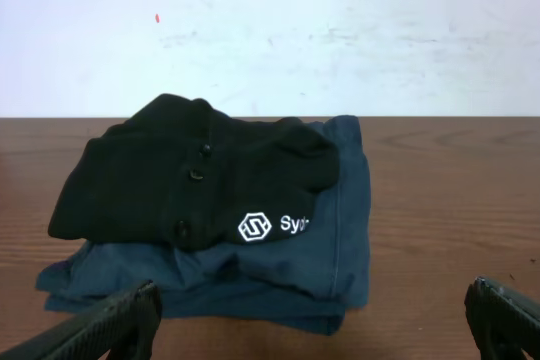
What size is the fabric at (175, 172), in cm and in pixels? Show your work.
Physical size ≈ 20.8 cm
Edges: (78, 164), (329, 185)
Size in pixels = √((329 - 78)² + (185 - 164)²) = 252 px
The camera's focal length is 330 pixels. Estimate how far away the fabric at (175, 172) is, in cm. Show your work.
Distance from the camera = focal length × physical size / size in pixels = 330 × 20.8 / 252 = 27.2 cm
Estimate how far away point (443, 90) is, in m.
0.608
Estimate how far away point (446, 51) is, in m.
0.568
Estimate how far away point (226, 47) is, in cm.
54.0
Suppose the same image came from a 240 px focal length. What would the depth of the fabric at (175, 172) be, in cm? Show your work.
Distance from the camera = focal length × physical size / size in pixels = 240 × 20.8 / 252 = 19.8 cm
